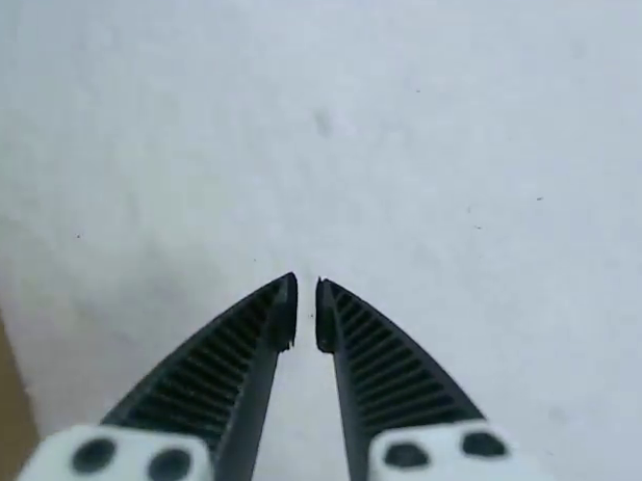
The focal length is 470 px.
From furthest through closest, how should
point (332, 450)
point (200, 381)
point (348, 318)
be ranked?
point (332, 450) → point (348, 318) → point (200, 381)

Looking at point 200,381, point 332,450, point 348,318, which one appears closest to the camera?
point 200,381

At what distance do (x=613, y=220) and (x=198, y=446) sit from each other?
21.4 centimetres

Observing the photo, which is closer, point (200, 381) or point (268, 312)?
point (200, 381)

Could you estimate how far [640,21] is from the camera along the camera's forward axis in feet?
0.772

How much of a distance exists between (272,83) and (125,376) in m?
0.146

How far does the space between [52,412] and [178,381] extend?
0.465 ft

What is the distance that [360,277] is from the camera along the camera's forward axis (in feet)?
0.690

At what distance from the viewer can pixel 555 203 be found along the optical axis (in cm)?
21.9

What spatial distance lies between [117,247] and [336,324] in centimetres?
13.4

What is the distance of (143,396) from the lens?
3.43 inches

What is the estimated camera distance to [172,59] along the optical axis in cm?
22.2

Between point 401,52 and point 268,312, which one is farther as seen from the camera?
point 401,52

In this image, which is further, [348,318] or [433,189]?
[433,189]

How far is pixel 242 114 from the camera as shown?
0.719 feet

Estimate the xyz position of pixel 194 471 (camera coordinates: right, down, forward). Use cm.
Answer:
(-1.9, 3.4, 7.1)

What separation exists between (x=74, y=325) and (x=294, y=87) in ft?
0.475

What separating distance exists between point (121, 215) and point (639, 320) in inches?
9.26

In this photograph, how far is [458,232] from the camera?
0.215 metres

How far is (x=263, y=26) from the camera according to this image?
226 mm

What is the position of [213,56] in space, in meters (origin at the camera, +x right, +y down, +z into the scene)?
(-0.051, -0.087, 0.223)

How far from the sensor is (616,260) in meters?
0.216

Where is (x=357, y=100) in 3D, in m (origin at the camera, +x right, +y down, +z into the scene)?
(0.017, -0.066, 0.222)
